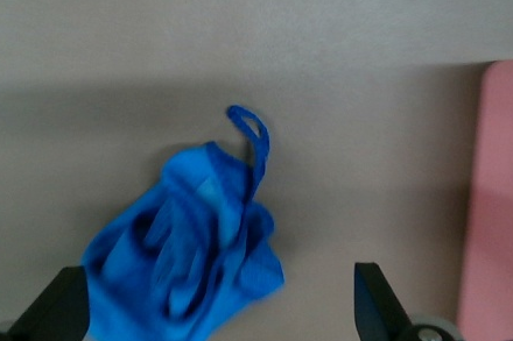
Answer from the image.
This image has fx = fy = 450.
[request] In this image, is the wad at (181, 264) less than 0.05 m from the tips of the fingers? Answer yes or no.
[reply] no
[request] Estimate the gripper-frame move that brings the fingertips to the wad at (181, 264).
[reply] 0.025 m to the left / 0.030 m down / 0.070 m forward
